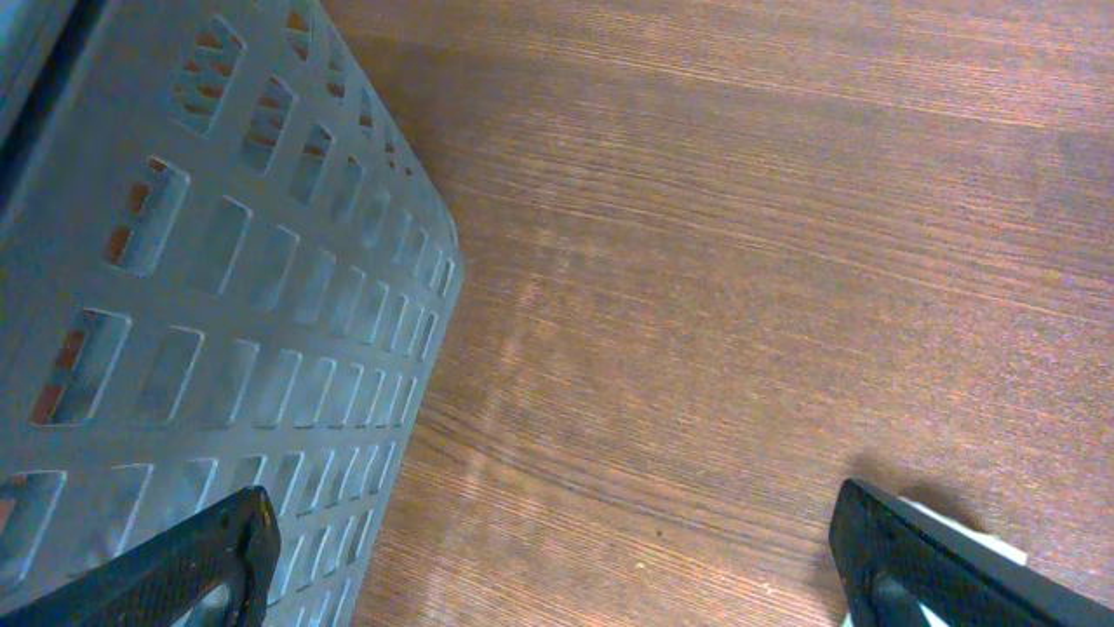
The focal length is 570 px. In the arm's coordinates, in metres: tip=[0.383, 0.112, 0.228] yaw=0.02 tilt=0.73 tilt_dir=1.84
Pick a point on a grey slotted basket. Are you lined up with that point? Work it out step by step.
Grey slotted basket: at (234, 270)
Going straight down, the gripper lands at: (649, 476)
Offset right in the image ~ -0.101 m
Offset up in the image ~ 0.060 m
Image right, in the arm's axes = (cos(yaw), sin(yaw)) = (cos(0.02), sin(0.02)) = (1.000, 0.020)
Image up, in the arm's axes = (-sin(yaw), cos(yaw)) = (-0.020, 1.000)
Move = offset right * image right + offset up * image up = -0.101 * (1.000, 0.020) + 0.060 * (-0.020, 1.000) = (-0.102, 0.058) m
New position = tip + move = (0.383, 0.112) + (-0.102, 0.058) = (0.281, 0.170) m
Distance to move = sqrt((-0.102)**2 + 0.058**2) = 0.117 m
Lined up (within 0.02 m)? 0.117 >= 0.02, so no
